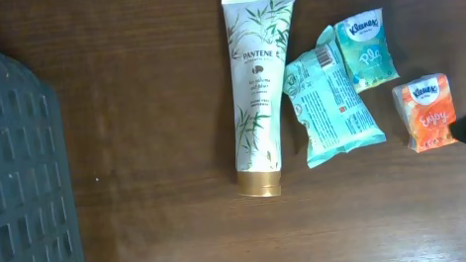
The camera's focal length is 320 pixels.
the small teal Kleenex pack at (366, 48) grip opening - 44 mm
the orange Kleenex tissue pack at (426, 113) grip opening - 55 mm
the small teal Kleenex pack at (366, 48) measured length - 72 mm
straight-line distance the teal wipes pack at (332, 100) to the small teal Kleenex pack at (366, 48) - 62 mm
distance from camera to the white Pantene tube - 321 mm
